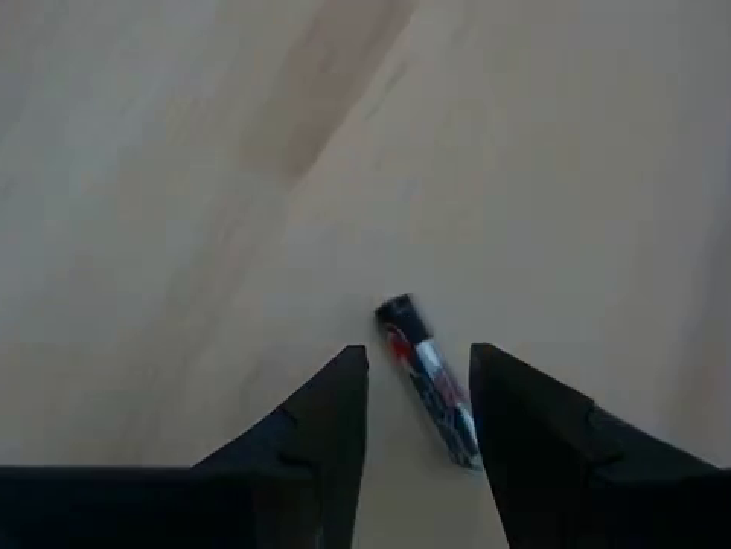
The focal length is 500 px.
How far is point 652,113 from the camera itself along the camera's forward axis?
159mm

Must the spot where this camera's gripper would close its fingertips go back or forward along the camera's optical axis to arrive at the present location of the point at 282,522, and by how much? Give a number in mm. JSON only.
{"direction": "back", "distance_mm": 63}

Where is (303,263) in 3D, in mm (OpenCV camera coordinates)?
(-16, -3, 130)

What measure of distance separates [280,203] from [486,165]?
0.061 m

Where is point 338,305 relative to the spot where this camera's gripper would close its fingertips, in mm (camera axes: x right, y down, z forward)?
(-17, -11, 19)

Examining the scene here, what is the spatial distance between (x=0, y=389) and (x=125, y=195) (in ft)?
0.176

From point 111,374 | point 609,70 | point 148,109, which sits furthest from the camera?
point 609,70

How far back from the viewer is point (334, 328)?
126 mm

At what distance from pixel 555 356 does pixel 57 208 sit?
135 millimetres

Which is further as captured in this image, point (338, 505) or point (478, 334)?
point (478, 334)

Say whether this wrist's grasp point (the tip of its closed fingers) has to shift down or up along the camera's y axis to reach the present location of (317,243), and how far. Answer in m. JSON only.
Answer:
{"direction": "up", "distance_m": 0.027}

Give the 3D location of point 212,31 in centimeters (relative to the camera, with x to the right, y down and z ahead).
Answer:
(-4.5, -7.2, 14.7)

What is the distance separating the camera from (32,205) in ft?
0.410

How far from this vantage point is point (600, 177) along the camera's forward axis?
149 mm

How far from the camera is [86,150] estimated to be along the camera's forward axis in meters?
0.131

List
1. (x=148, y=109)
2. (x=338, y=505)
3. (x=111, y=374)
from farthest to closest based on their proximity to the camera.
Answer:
(x=148, y=109) > (x=111, y=374) > (x=338, y=505)

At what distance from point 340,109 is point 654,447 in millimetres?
117

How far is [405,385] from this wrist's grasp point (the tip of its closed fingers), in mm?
17

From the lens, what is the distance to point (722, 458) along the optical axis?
129mm

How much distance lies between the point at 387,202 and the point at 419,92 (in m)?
0.038

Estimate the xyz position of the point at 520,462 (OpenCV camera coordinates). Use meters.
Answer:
(0.024, 0.030, 0.078)

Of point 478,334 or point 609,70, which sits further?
point 609,70

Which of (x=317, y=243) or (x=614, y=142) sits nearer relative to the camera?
(x=317, y=243)

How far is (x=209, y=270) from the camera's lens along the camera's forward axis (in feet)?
0.413

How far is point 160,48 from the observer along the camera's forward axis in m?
0.143

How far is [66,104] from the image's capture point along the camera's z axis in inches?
5.27
